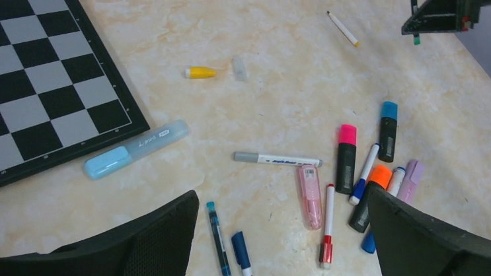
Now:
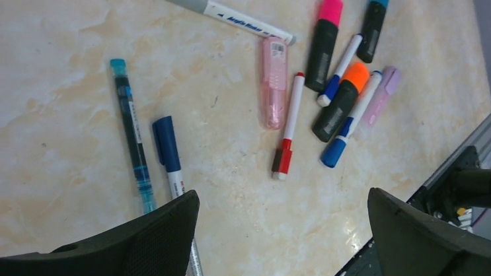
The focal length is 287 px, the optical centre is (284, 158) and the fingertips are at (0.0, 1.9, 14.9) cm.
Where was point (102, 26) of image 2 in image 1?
[202, 184]
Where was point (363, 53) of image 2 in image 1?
[382, 156]
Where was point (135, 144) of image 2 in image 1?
[222, 252]
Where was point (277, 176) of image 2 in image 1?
[323, 265]
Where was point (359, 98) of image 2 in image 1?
[386, 192]
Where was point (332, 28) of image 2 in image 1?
[350, 147]
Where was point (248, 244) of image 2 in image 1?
out of view
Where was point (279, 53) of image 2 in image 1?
[311, 175]
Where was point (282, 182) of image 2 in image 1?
[329, 270]
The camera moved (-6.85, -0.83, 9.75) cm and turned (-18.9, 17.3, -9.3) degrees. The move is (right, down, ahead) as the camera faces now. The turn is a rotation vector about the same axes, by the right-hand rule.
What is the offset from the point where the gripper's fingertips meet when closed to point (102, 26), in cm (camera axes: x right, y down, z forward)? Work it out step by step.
In image 1: (202, 184)
Lens distortion: small, but there's too little parallax to triangulate reliably
Depth by eye ≈ 19.6 cm
Right of the camera ≈ -12.6 cm
Down from the camera ≈ -9.2 cm
From the fingertips = (right, down, depth) - fingertips = (-12.6, -9.2, 19.6) - (0.0, 1.9, 14.9) = (-12.6, -11.1, 4.7) cm
Between the fingers? no
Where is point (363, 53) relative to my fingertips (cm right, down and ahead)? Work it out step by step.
In image 1: (382, 156)
Lens distortion: small
Without the rotation = (382, 156) rotated by (18.9, -17.3, 9.3) degrees = (301, 69)
Shift in x = 301 - 363 = -62 px
Pixels from centre = 301 - 284 = 17 px
Depth = (focal length · move right - pixels from centre · move ahead) / shift = (287 · (-6.85) - 17 · 9.75) / (-62) = (-1965.95 - 165.75) / (-62) = -2131.7 / (-62) = 34.4 cm
Right of the camera ≈ 9.5 cm
Down from the camera ≈ -12.8 cm
From the fingertips = (right, down, depth) - fingertips = (9.5, -12.8, 34.4) - (0.0, 1.9, 14.9) = (9.5, -14.7, 19.5) cm
Between the fingers? no
